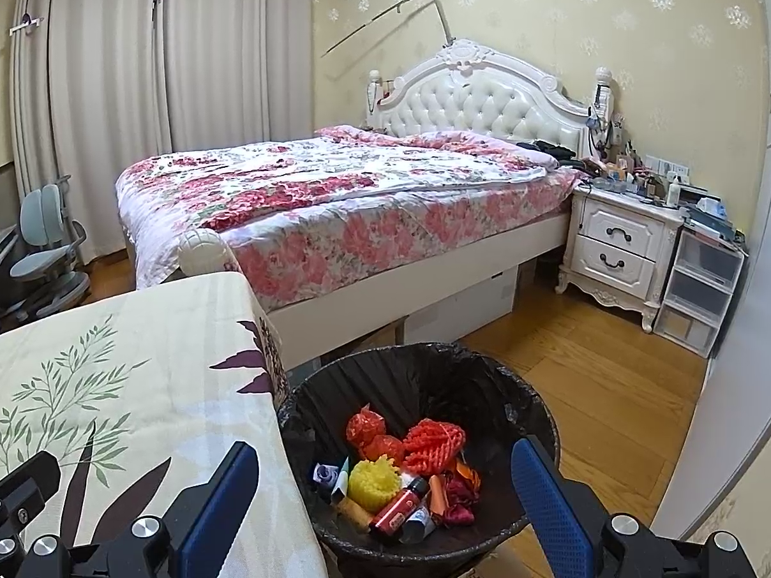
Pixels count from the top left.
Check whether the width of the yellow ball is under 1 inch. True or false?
false
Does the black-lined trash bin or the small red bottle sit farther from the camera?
the black-lined trash bin
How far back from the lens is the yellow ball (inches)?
14.2 inches
